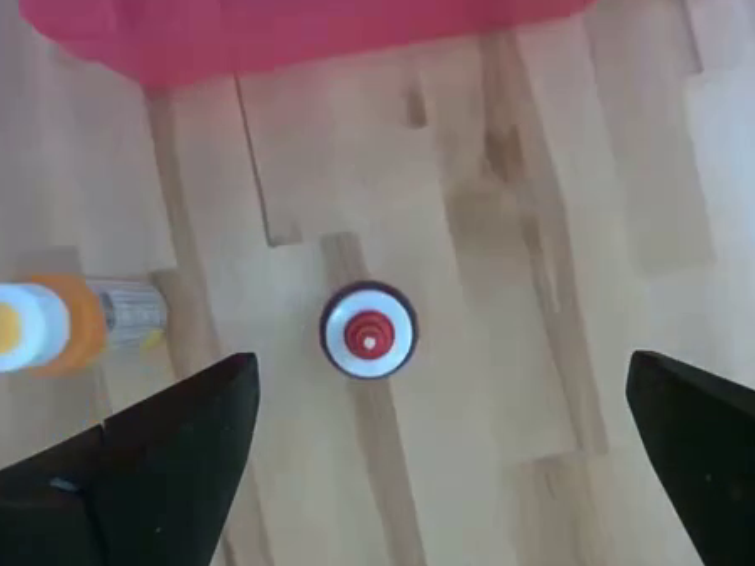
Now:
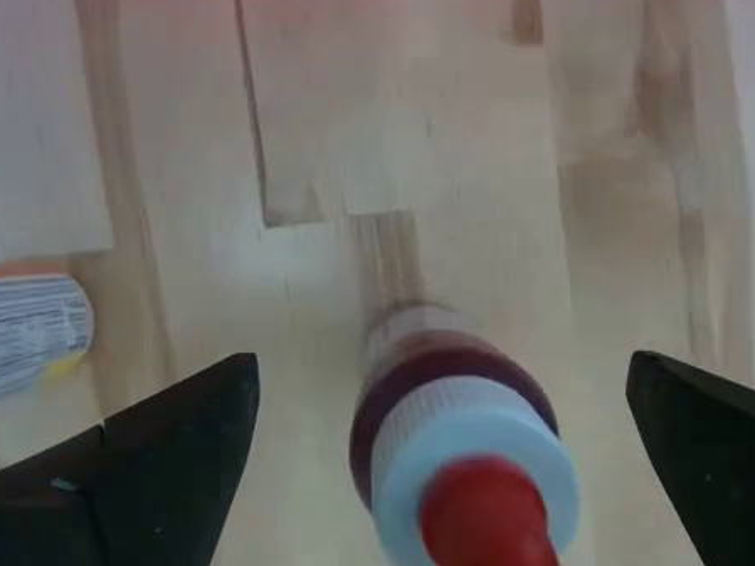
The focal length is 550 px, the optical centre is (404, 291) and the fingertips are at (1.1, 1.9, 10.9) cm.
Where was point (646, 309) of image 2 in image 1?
[508, 281]
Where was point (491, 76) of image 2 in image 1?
[398, 147]
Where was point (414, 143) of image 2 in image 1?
[354, 190]
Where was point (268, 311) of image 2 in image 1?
[274, 298]
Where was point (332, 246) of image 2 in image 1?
[309, 255]
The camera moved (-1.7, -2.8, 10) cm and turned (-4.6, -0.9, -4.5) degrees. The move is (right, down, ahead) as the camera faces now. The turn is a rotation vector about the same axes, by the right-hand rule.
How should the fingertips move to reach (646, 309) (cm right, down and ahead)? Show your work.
Same point in image 1: (508, 281)
Lens distortion: small
Corrected for the turn = (508, 281) rotated by (4.6, 0.9, 4.5) degrees = (520, 245)
Parallax in x = 520 - 646 = -126 px
Pixels from centre = 520 - 404 = 116 px
Depth = (focal length · move right - pixels from centre · move ahead) / parallax = (550 · (-1.7) - 116 · 10) / (-126) = (-935 - 1160) / (-126) = -2095 / (-126) = 16.6 cm
Right of the camera = (x - centre x) · depth / focal length = (646 - 404) · 16.6 / 550 = 7.3 cm
Down from the camera = (y - centre y) · depth / focal length = (309 - 291) · 16.6 / 550 = 0.5 cm
Offset = (right, down, depth) - fingertips = (7.3, 0.5, 16.6) - (1.1, 1.9, 10.9) = (6.2, -1.4, 5.7) cm
Between the fingers? no
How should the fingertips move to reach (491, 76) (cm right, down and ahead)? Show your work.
Same point in image 1: (398, 147)
Lens distortion: small
Corrected for the turn = (398, 147) rotated by (4.6, 0.9, 4.5) degrees = (420, 99)
Parallax in x = 420 - 491 = -71 px
Pixels from centre = 420 - 404 = 16 px
Depth = (focal length · move right - pixels from centre · move ahead) / parallax = (550 · (-1.7) - 16 · 10) / (-71) = (-935 - 160) / (-71) = -1095 / (-71) = 15.4 cm
Right of the camera = (x - centre x) · depth / focal length = (491 - 404) · 15.4 / 550 = 2.4 cm
Down from the camera = (y - centre y) · depth / focal length = (76 - 291) · 15.4 / 550 = -6.0 cm
Offset = (right, down, depth) - fingertips = (2.4, -6.0, 15.4) - (1.1, 1.9, 10.9) = (1.3, -7.9, 4.5) cm
Between the fingers? no
